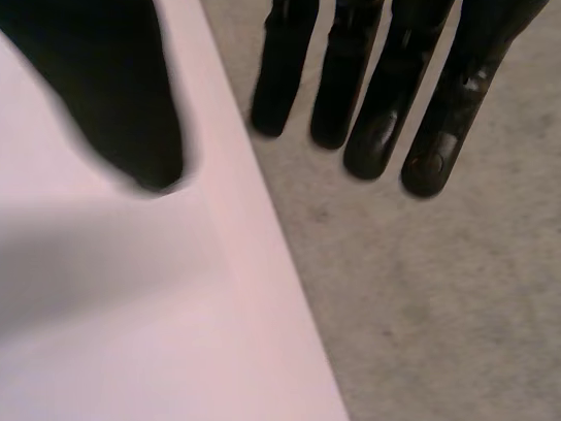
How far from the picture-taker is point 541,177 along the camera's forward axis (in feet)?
1.64

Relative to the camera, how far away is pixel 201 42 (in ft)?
2.13

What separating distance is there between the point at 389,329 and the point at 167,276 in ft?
1.16

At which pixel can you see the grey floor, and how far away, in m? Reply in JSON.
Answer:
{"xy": [484, 313], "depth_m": 0.544}

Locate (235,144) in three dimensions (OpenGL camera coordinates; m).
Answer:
(-0.069, 0.101, -0.628)

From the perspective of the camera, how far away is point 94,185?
366 mm

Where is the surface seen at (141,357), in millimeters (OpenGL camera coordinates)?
(-117, -124, -350)

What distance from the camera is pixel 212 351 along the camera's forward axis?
42.7 cm

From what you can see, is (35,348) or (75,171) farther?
(75,171)

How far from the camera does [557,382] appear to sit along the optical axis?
0.51 m

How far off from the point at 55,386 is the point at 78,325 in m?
0.04

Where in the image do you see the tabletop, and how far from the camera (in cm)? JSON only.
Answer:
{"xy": [103, 344], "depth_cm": 32.4}

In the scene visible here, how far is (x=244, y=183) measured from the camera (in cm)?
61.2

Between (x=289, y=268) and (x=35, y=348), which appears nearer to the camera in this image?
(x=35, y=348)

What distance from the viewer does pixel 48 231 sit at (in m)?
0.32

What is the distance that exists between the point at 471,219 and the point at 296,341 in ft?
0.97

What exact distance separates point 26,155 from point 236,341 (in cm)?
28.1

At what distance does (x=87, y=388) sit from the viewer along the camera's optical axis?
30.0 centimetres
